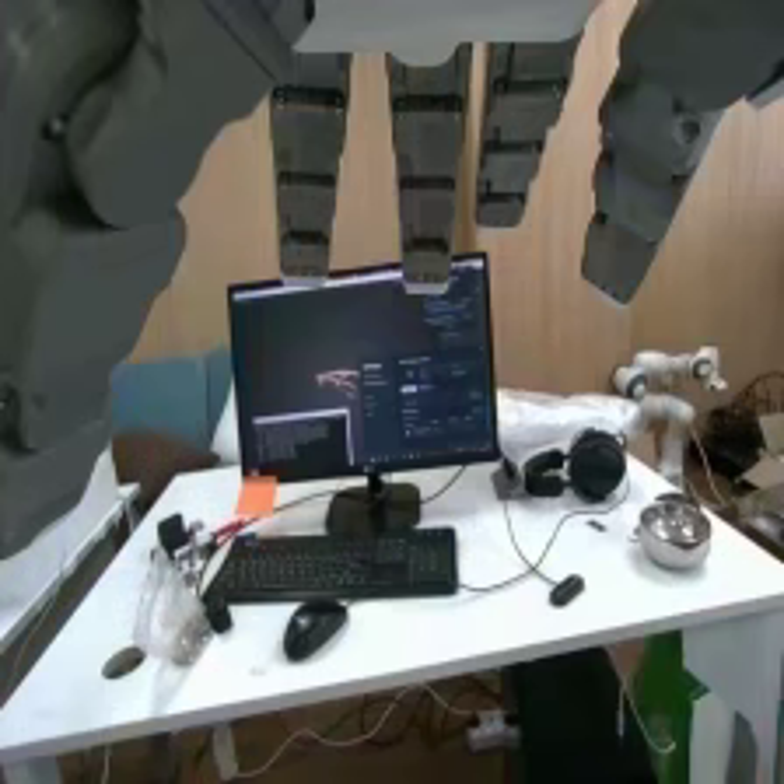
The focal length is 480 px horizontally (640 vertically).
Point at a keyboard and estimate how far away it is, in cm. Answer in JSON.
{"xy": [337, 565], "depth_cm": 86.7}
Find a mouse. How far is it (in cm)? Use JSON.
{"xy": [316, 628], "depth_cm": 71.2}
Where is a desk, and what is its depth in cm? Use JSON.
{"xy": [439, 628], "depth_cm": 72.9}
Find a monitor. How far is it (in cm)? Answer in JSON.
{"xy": [365, 372], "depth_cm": 99.7}
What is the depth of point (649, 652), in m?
1.335
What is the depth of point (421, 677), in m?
0.673
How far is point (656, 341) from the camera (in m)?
2.845
